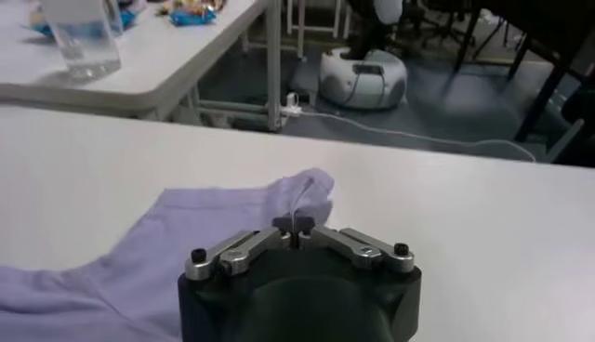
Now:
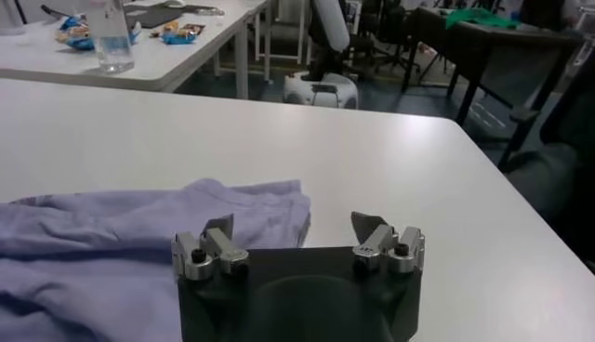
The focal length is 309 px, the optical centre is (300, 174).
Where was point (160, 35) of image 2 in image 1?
[169, 13]
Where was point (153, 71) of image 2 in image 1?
[147, 75]
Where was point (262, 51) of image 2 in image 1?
[295, 22]
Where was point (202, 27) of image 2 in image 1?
[224, 0]
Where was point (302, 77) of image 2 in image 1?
[342, 55]
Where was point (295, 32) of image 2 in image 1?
[331, 0]
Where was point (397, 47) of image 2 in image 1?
[450, 16]
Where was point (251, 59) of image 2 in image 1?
[283, 34]
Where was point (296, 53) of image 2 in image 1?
[332, 24]
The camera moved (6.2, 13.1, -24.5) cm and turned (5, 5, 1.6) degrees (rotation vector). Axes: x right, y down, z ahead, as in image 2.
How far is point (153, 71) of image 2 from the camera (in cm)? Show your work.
Match in image 1: (147, 75)
Lens distortion: small
Without the rotation = (147, 75) rotated by (-5, -5, -1.6) degrees = (114, 105)
Shift in x = 114 − 153 = -39 px
Pixels from centre = 114 − 300 = -186 px
Depth = (focal length × move right − pixels from centre × move ahead) / shift = (309 × 6.2 − (-186) × (-24.5)) / (-39) = (1915.8 − 4557) / (-39) = -2641.2 / (-39) = 67.7 cm
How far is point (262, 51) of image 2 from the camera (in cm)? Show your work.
Match in image 1: (295, 22)
Lens distortion: small
Without the rotation = (295, 22) rotated by (-5, -5, -1.6) degrees = (265, 54)
Shift in x = 265 − 262 = 3 px, too small to triangulate
Depth ≈ 376.6 cm
